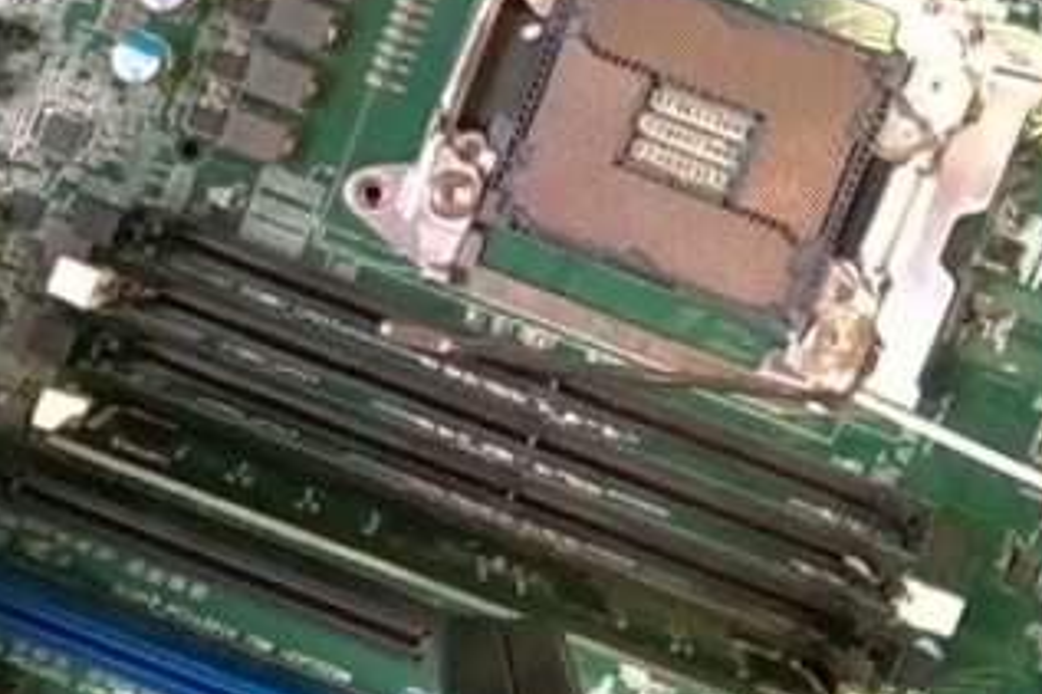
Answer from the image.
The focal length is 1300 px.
1. How wide does the hand have to open to take the CPU socket? Round it. Reply in plain English.
Width-wise, the CPU socket comes in at 0.06 meters.
2. Quick one: depth of the CPU socket? Round it. Reply in plain English.
The range from the camera to the CPU socket is 0.22 meters.
